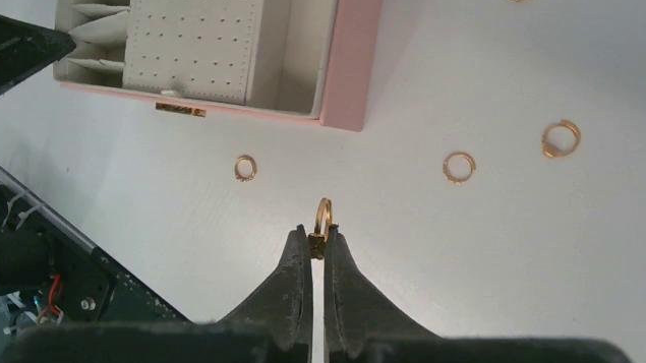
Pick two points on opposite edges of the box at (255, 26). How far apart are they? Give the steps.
Real size ≈ 24.0 cm
Opposite edges: (58, 6), (374, 38)
Size in pixels = √((374 - 58)² + (38 - 6)²) = 318 px
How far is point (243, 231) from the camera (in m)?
0.379
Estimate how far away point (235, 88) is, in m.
0.282
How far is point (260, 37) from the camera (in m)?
0.277
